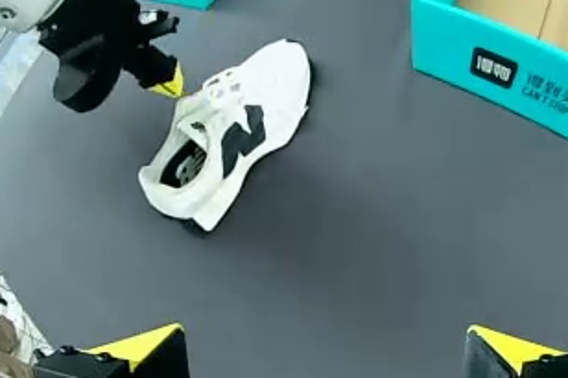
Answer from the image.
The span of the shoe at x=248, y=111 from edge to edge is 0.120 meters.
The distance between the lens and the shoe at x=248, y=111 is 0.466 meters.
